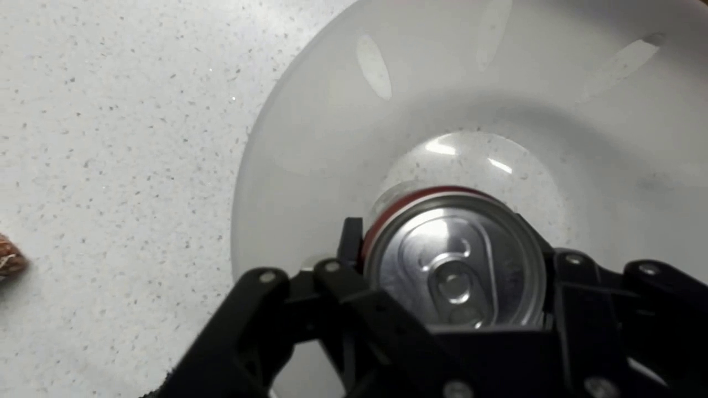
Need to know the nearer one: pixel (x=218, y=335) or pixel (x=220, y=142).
pixel (x=218, y=335)
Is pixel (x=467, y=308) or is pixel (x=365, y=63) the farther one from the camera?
pixel (x=365, y=63)
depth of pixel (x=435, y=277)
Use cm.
approximately 13.9 cm
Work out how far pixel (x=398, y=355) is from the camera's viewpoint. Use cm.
approximately 7.9 cm
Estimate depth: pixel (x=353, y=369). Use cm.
approximately 10.5 cm
